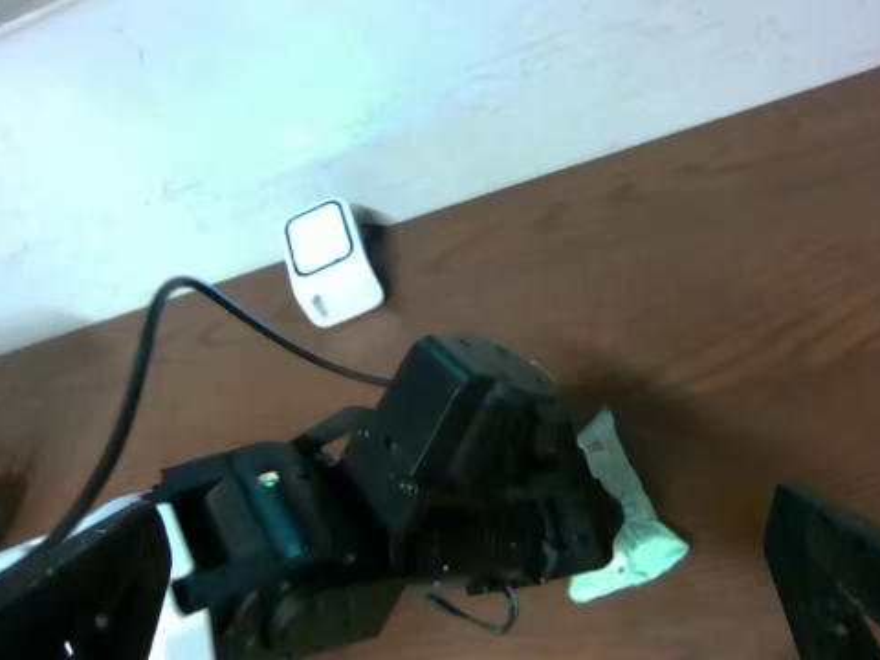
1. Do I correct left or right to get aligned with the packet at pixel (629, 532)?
Right
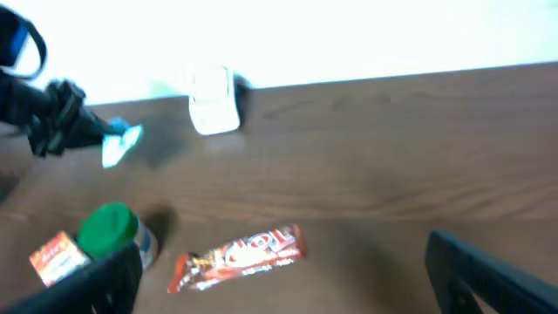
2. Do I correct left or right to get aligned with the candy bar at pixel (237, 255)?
Left
